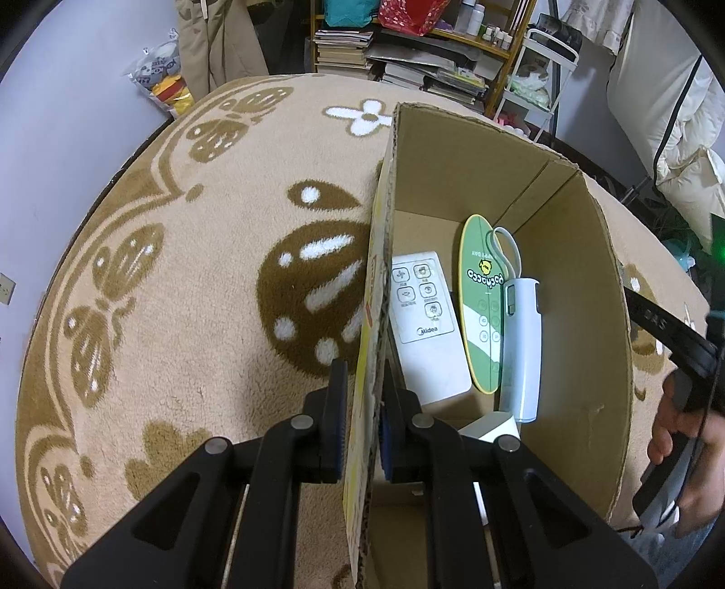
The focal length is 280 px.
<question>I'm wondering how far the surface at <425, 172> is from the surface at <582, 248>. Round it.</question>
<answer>around 0.13 m</answer>
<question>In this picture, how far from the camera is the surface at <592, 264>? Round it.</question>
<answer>around 0.14 m</answer>
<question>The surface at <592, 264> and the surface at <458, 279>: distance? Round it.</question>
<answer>around 0.10 m</answer>
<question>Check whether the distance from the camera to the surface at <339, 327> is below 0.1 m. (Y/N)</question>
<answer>N</answer>
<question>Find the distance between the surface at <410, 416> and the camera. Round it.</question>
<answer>around 0.08 m</answer>
